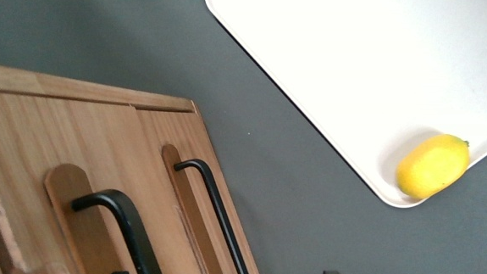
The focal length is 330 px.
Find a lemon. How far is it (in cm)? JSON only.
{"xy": [434, 164], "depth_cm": 34.2}
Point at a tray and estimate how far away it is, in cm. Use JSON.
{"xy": [389, 52], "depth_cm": 37.7}
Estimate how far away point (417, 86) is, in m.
0.375
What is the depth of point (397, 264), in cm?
41.3
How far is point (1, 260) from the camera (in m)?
0.150
